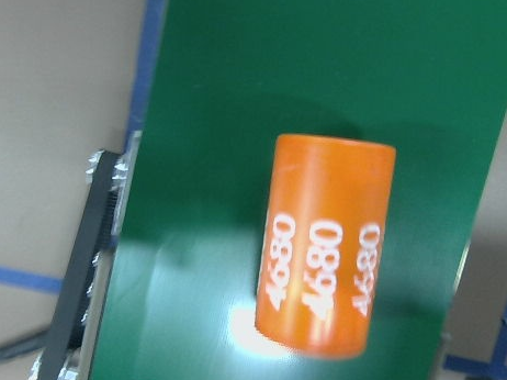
Input: Before the grasp: does the orange cylinder fit within a 1.8 cm grip aperture?
Output: no
Input: Let me know the depth of the orange cylinder.
Output: 17.3 cm
Input: Quick question, how long is the orange cylinder?
Output: 7.5 cm
